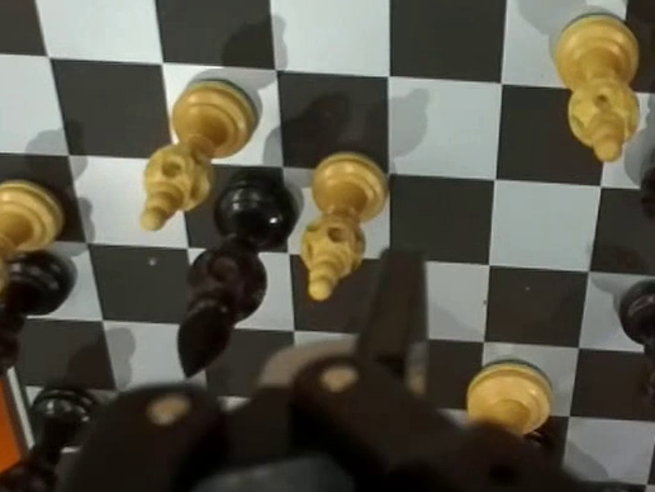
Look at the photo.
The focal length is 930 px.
<question>Estimate the distance between the camera and the surface at 611,364.</question>
<answer>The camera sees the surface at 611,364 at a depth of 37.7 cm.</answer>
<question>Please tell me the depth of the surface at 91,239 as seen from the camera.</question>
<answer>The surface at 91,239 sits 38.7 cm from the camera.</answer>
<question>Need depth of the surface at 198,293 from the camera.</question>
<answer>In this image, the depth of the surface at 198,293 is roughly 31.6 cm.</answer>
<question>What distance is the surface at 551,70 from the camera at?</question>
<answer>From the lens, the surface at 551,70 is about 30.8 cm away.</answer>
